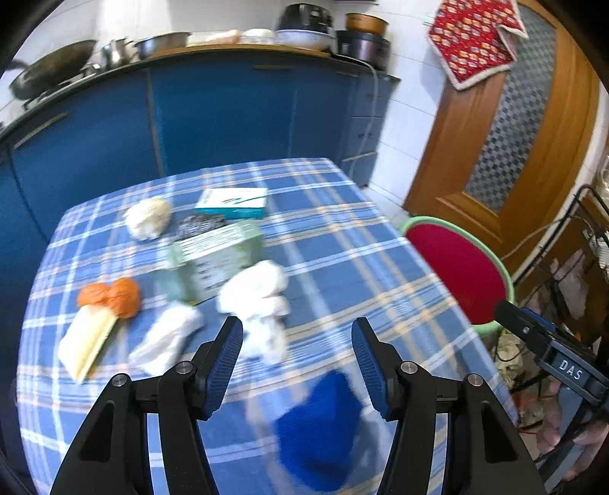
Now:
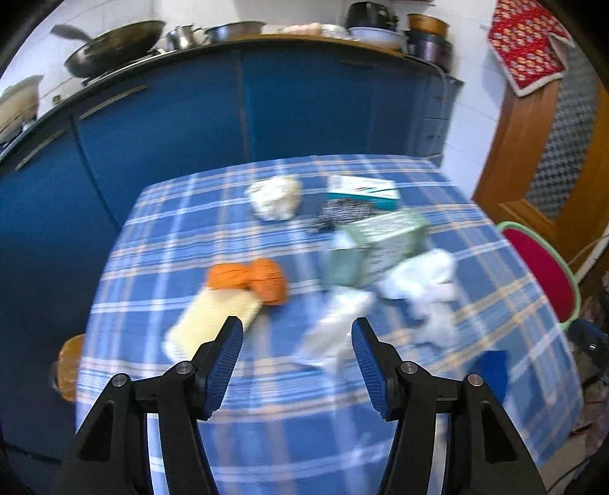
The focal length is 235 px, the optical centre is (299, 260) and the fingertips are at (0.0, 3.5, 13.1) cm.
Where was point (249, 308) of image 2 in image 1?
[109, 321]
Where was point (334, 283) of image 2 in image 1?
[173, 298]
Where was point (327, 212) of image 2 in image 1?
[182, 229]
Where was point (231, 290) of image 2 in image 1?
[94, 306]
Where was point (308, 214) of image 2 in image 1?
[177, 230]
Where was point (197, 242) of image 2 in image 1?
[90, 263]
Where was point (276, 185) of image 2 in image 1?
[142, 208]
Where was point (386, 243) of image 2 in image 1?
[207, 259]
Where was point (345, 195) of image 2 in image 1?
[209, 209]
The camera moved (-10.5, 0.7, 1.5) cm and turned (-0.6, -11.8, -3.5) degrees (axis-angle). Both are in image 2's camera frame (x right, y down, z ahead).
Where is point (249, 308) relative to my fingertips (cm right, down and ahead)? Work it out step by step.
Same point in image 1: (109, 321)
Lens distortion: too large to triangulate
Depth by eye: about 17.5 cm
Right of the camera: about -3.9 cm
Down from the camera: about 3.7 cm
Offset = (right, down, depth) - fingertips = (-3.9, 3.7, 17.5) - (0.0, 3.5, 13.1) = (-3.9, 0.2, 4.4) cm
Is that point where the fingertips would close? no
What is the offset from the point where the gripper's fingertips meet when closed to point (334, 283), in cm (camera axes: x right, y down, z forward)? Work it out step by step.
Same point in image 1: (173, 298)
Lens distortion: too large to triangulate
Depth by eye: about 19.5 cm
Right of the camera = (x - centre x) * depth / focal length = (334 - 299) * 19.5 / 235 = 2.9 cm
Down from the camera = (y - centre y) * depth / focal length = (283 - 260) * 19.5 / 235 = 1.9 cm
Offset = (right, down, depth) - fingertips = (2.9, 1.9, 19.5) - (0.0, 3.5, 13.1) = (2.9, -1.6, 6.4) cm
Is that point where the fingertips would close? no
